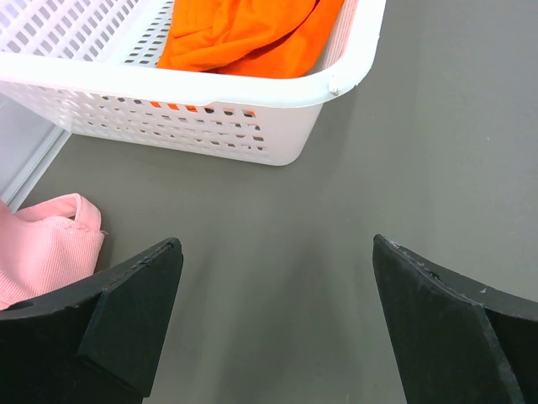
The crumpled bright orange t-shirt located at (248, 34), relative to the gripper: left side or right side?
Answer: left
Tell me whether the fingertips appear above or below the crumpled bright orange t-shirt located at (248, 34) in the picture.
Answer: below
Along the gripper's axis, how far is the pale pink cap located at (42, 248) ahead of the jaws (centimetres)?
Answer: 1.2 centimetres
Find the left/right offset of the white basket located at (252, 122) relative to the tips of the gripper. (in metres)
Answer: left: 0.012 metres
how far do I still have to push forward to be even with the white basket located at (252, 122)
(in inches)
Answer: 2.3 inches
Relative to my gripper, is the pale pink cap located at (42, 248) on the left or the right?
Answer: left
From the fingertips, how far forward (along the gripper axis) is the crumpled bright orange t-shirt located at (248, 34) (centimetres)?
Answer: 16.2 centimetres
